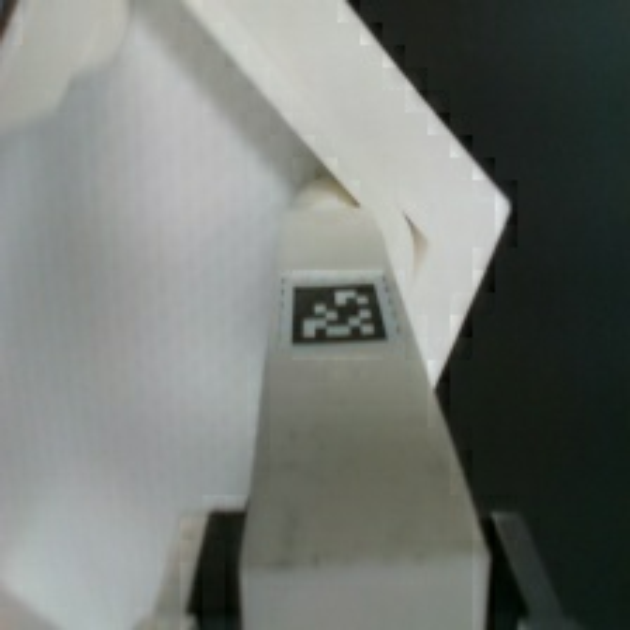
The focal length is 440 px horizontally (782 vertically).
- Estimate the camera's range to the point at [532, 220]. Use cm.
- About 18.3 centimeters.
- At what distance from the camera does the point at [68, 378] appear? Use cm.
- About 19.0 centimeters.
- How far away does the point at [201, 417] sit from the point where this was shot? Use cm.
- About 19.5 centimeters.
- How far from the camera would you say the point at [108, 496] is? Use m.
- About 0.201 meters.
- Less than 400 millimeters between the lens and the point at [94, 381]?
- Yes.
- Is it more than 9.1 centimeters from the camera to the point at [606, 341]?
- Yes.
